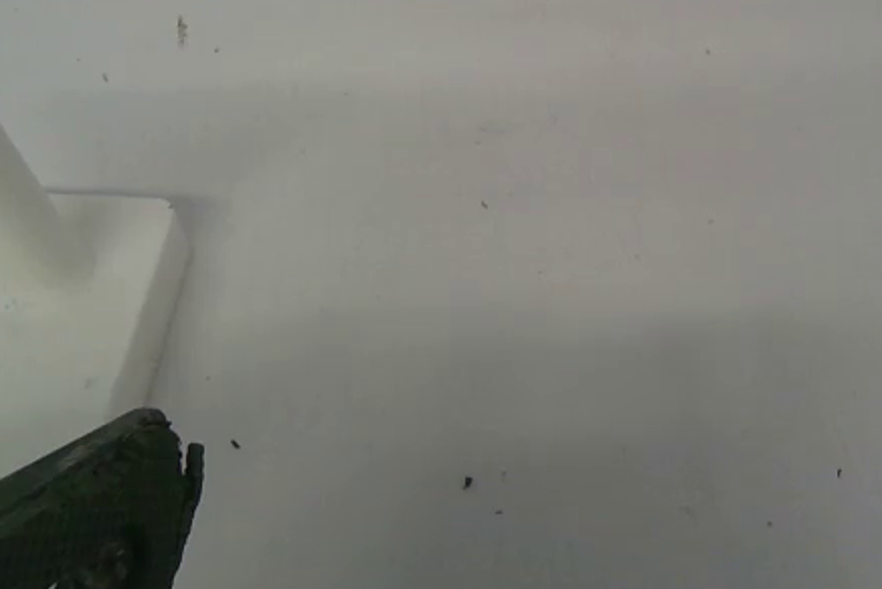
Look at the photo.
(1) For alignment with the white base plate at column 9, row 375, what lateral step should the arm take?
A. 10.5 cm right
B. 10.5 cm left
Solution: B
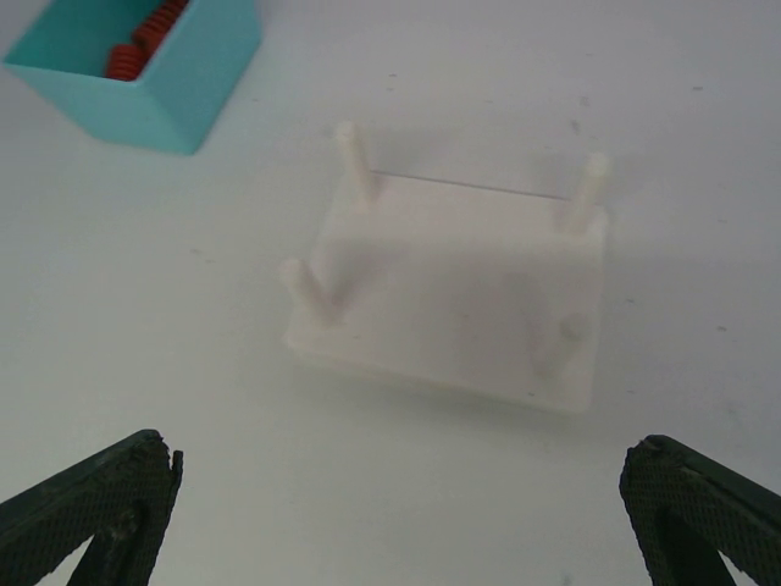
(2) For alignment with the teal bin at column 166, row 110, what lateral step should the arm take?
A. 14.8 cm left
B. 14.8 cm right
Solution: A
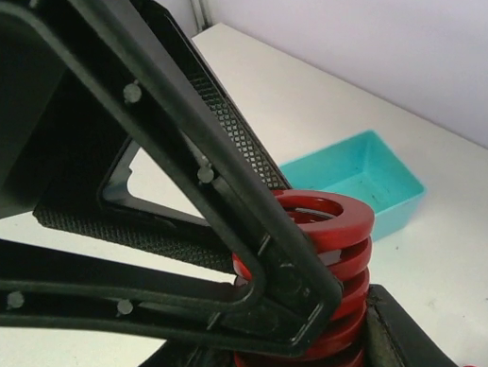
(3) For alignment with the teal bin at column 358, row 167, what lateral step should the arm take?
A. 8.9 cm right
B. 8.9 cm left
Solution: A
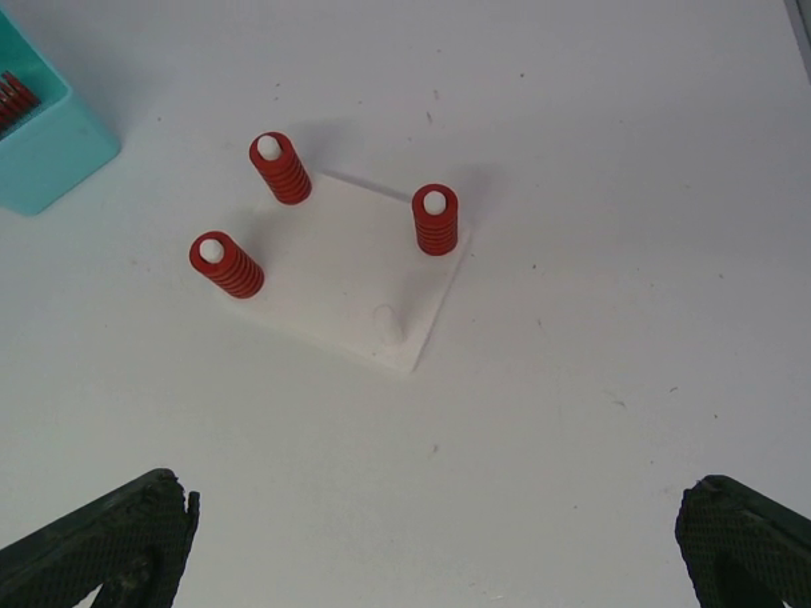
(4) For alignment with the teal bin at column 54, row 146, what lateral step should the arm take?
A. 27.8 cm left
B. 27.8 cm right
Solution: A
